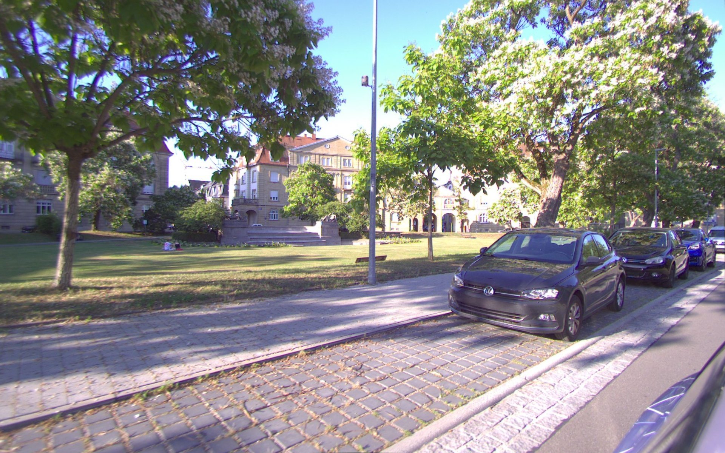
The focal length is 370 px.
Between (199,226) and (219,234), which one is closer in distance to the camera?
(199,226)

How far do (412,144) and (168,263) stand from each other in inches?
617

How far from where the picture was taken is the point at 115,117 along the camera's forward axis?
245 inches

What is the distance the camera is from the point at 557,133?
61.6 ft

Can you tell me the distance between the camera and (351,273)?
910 cm

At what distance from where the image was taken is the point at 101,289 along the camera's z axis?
20.9 feet

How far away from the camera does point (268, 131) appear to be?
262 inches

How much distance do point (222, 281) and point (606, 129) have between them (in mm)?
24421

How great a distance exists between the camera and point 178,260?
71.5 ft

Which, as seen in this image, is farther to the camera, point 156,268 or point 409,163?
point 156,268

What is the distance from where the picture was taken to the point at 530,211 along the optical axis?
232ft

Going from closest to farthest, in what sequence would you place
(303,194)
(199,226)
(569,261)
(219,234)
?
(569,261) → (199,226) → (219,234) → (303,194)

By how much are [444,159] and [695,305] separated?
607 cm

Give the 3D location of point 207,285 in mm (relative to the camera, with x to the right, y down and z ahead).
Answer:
(-2809, 1133, 6992)

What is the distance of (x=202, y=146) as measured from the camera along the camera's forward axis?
7293mm

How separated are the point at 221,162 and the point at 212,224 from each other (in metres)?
38.8

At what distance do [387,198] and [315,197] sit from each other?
58.0 feet

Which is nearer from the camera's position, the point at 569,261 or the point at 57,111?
the point at 569,261

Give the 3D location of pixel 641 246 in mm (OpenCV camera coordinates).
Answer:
(7373, 605, 9736)

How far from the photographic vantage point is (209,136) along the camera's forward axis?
282 inches

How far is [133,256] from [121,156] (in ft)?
113

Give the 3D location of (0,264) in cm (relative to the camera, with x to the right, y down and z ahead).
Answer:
(-1767, 200, 1852)

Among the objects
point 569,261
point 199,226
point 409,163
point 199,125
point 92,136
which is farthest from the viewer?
point 199,226
